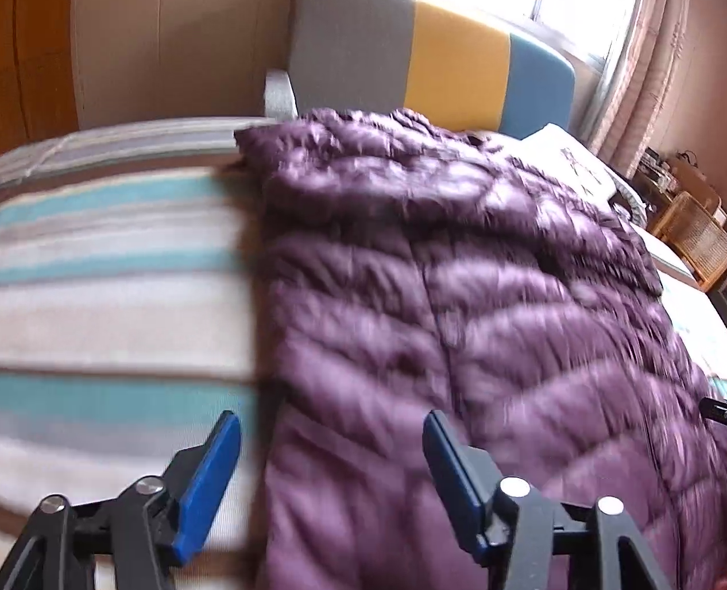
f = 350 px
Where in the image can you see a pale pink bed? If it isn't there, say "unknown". unknown
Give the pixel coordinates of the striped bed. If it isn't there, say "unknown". (43, 302)
